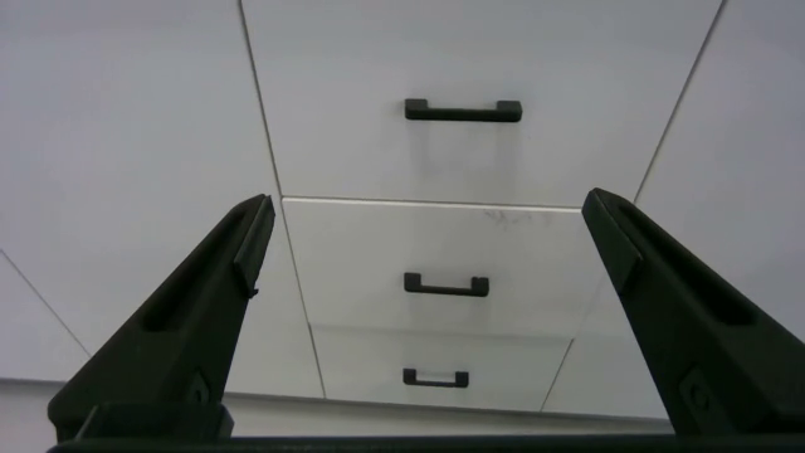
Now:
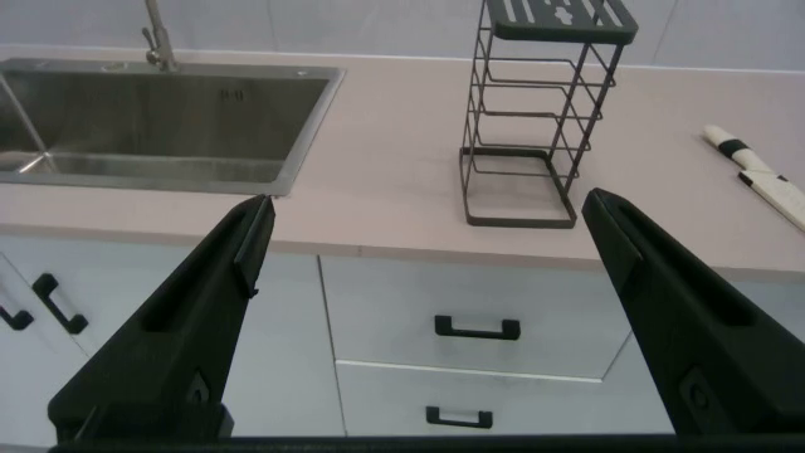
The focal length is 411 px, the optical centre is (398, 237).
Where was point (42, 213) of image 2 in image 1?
out of view
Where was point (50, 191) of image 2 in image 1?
out of view
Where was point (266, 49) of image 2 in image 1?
out of view
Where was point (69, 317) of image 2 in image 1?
out of view
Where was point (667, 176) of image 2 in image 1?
out of view
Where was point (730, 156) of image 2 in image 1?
out of view
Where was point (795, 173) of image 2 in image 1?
out of view
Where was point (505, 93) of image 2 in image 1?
out of view
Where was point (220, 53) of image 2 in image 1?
out of view
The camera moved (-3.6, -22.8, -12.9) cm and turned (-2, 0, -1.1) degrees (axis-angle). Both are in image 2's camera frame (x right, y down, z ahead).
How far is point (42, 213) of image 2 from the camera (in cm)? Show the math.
In image 1: out of view, so can't triangulate
Depth ≈ 43.5 cm
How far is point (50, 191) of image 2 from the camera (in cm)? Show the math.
In image 1: out of view, so can't triangulate
Depth ≈ 46.2 cm
